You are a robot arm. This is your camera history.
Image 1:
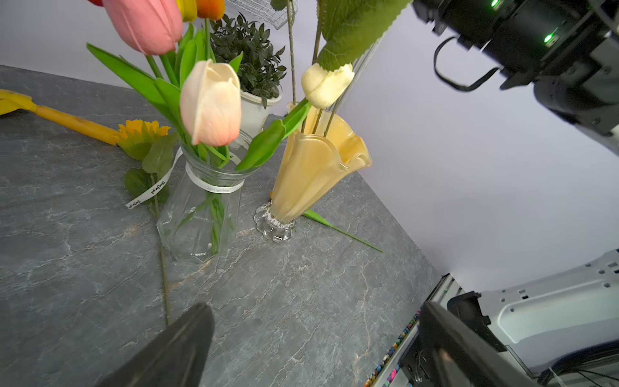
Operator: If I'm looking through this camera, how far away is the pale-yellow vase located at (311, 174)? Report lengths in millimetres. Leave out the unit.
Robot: 320
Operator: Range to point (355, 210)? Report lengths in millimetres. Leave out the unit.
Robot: 647
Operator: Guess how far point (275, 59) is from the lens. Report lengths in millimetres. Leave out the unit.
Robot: 492
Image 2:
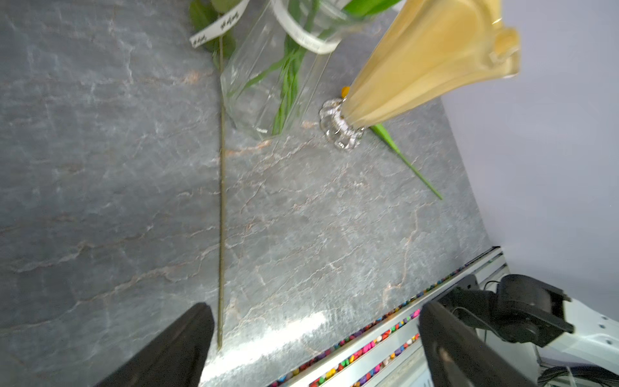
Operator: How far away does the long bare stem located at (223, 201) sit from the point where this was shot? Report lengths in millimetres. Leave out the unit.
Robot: 250
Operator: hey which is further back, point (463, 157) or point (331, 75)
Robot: point (463, 157)
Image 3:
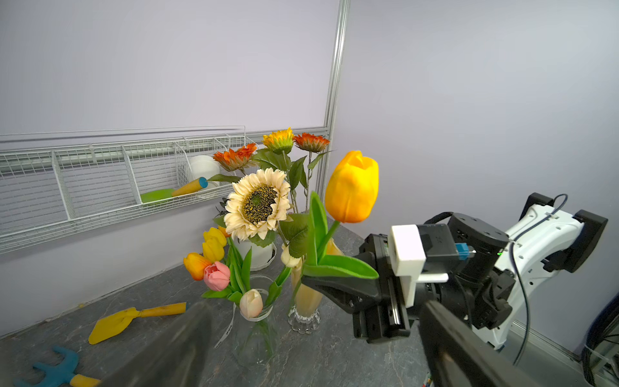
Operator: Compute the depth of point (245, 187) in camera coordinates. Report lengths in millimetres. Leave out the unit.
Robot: 303
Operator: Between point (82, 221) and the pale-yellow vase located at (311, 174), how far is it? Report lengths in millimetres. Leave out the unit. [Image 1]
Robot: 315
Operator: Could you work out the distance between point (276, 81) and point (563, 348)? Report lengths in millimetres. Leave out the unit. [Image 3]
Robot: 1172
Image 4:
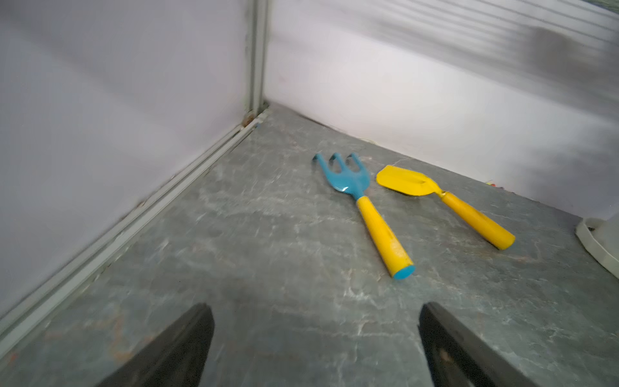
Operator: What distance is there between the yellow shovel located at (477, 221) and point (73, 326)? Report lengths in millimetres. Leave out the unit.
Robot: 433
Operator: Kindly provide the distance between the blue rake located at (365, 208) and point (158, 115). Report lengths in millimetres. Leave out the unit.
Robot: 288
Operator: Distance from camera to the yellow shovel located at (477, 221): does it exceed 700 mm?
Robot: no
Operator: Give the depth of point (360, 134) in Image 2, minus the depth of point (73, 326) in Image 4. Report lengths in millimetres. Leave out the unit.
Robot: 243
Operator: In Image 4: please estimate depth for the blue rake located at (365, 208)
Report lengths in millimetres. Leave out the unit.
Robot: 281
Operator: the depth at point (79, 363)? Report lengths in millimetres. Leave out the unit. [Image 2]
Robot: 166
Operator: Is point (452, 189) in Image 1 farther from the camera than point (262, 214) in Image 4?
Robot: yes
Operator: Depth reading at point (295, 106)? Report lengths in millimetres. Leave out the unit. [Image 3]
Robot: 886
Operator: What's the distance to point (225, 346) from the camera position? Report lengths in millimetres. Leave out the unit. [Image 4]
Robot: 163
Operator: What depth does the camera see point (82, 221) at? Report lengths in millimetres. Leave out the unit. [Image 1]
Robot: 290
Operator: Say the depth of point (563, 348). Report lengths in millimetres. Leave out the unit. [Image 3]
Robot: 622
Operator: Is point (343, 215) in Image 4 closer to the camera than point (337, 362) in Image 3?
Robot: yes
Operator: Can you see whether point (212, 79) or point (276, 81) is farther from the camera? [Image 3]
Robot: point (276, 81)
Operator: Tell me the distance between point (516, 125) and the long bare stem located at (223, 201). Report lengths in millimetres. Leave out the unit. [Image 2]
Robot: 737
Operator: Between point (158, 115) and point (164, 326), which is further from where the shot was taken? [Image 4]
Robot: point (158, 115)
